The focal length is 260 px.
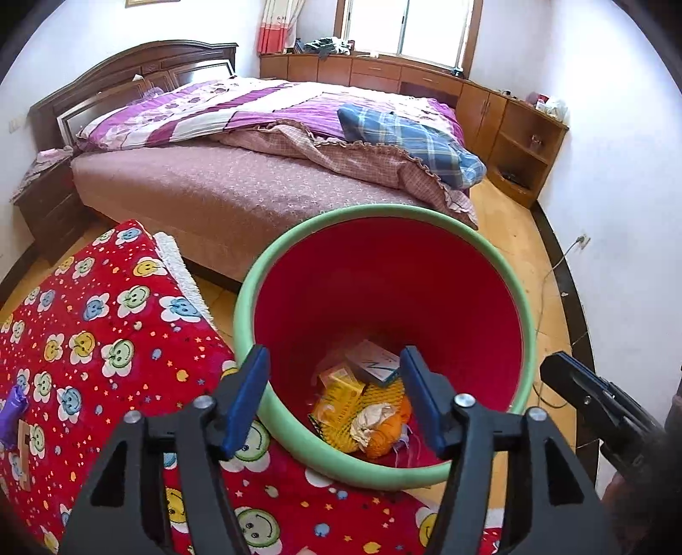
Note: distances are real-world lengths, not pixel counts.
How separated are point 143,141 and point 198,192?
2.058 feet

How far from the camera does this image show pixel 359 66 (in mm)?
2008

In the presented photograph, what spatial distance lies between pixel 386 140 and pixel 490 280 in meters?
0.39

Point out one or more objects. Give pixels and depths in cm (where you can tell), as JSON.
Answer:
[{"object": "red smiley-print blanket", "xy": [107, 333]}, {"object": "small white box", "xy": [375, 363], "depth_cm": 36.1}, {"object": "bed", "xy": [213, 192], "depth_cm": 54.7}, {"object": "yellow net", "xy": [345, 431]}, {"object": "purple wrapper", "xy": [13, 410]}]

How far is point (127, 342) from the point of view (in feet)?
0.51

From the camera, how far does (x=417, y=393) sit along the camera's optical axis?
0.294ft

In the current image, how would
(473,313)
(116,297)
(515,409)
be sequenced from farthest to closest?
(473,313) > (116,297) > (515,409)

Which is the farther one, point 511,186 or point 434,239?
point 511,186

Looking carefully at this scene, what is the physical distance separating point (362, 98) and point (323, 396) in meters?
1.46

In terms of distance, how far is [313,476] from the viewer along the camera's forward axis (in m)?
0.11

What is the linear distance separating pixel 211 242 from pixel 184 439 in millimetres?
673

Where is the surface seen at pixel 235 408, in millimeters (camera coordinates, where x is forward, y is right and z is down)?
(73, -33, 41)

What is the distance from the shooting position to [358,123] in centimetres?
49.5

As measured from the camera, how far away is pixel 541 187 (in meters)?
1.51

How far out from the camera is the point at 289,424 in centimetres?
11.7

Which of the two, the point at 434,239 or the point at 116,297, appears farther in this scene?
the point at 434,239

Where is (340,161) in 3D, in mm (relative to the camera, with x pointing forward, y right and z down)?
(536, 6, -267)

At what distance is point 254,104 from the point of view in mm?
976
